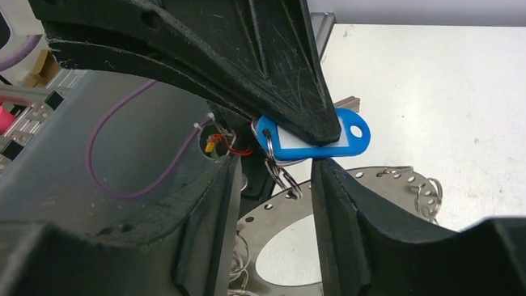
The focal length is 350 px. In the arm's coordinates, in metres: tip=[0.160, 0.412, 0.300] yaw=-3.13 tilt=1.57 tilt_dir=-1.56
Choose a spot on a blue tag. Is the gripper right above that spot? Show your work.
Blue tag: pixel (290, 149)
Going straight down, the gripper lands at: (275, 163)
Error right in the picture ≈ 0.009 m
Error up in the picture ≈ -0.003 m
Picture right, in the arm's axes = (cos(yaw), sin(yaw)) = (cos(-3.13), sin(-3.13)) = (-1.000, -0.012)
Picture up, in the arm's axes = (-sin(yaw), cos(yaw)) = (0.012, -1.000)
Move = error right * picture right + error up * picture up = 0.009 * (-1.000, -0.012) + (-0.003) * (0.012, -1.000) = (-0.009, 0.003) m
New position = tip + move = (0.160, 0.412) + (-0.009, 0.003) = (0.151, 0.415) m
Distance to move = sqrt((-0.009)^2 + 0.003^2) = 0.009 m
Lined up (within 0.02 m)? 0.009 < 0.02, so yes
